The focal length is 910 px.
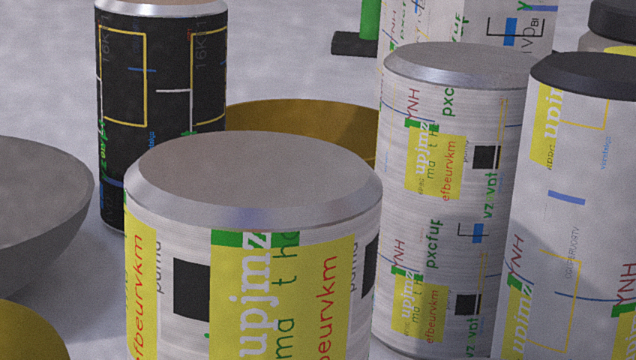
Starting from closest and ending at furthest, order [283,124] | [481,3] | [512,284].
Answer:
1. [512,284]
2. [481,3]
3. [283,124]

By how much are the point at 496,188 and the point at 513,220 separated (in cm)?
3.0

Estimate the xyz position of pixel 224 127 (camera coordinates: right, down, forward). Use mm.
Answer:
(-49, -28, 479)

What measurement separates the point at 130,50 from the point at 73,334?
0.138 m

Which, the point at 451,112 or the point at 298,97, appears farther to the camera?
the point at 298,97

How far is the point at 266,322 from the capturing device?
0.782 ft

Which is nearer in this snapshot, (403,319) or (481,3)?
(403,319)

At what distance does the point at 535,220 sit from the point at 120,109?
0.745 ft

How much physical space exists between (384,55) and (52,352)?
17.44 inches

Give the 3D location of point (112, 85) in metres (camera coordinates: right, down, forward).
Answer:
(-0.100, -0.046, 0.446)

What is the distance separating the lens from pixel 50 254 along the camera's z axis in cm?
37.5

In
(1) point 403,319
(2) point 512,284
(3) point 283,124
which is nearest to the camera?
(2) point 512,284

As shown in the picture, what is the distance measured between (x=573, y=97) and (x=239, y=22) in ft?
2.623

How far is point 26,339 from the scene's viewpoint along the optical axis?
0.279 meters

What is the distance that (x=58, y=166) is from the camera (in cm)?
45.1

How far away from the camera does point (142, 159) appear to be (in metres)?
0.261

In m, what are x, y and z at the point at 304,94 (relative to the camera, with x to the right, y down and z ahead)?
(-0.012, -0.071, 0.765)

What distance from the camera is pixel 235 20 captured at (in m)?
1.062

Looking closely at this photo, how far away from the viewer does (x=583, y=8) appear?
1297 millimetres

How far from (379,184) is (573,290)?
0.086 m

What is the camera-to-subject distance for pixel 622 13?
418 mm

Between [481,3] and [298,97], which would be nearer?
[481,3]

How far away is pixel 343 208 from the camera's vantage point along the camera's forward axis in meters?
0.240
